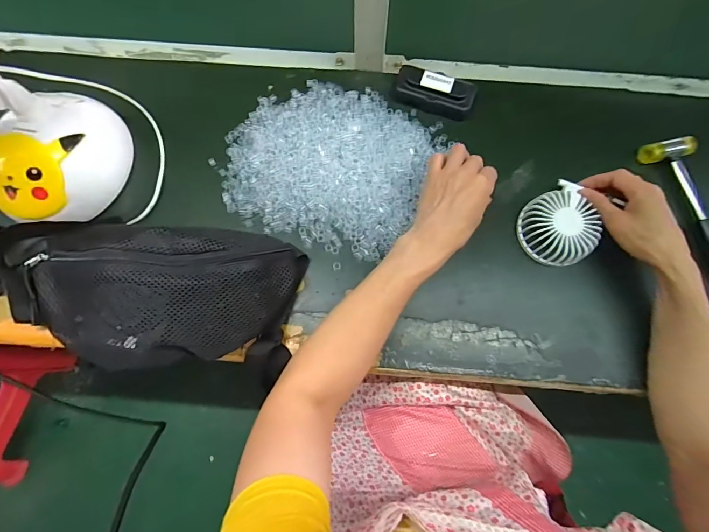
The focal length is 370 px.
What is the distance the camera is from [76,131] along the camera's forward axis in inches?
16.84

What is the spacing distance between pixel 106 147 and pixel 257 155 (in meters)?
0.177

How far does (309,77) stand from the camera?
511 mm

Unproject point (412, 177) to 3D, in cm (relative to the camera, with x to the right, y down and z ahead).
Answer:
(7.2, -11.0, 46.3)

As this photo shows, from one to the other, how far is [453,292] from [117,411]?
1109 millimetres

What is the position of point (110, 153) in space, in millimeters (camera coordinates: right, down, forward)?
(-295, -137, 450)

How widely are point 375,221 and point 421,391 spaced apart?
212mm

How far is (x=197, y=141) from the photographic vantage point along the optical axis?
48.8cm

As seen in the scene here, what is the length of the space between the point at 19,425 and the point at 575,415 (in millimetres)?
1500

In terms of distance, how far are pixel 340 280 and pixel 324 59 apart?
0.329 metres

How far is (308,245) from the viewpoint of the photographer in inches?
17.72

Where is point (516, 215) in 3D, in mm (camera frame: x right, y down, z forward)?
(202, -63, 465)

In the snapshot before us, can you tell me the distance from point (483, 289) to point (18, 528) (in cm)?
136.6

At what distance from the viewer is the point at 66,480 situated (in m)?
1.037

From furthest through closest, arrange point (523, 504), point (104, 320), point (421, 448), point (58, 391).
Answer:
point (58, 391) → point (421, 448) → point (104, 320) → point (523, 504)

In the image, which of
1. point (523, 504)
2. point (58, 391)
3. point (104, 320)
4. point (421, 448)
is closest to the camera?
point (523, 504)

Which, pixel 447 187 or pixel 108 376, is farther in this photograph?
pixel 108 376

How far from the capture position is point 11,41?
541mm

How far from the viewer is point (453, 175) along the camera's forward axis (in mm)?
392

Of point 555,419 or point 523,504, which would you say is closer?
point 523,504

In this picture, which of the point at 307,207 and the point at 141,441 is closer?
the point at 307,207

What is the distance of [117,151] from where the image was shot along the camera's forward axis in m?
0.457

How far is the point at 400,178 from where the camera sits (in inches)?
17.98
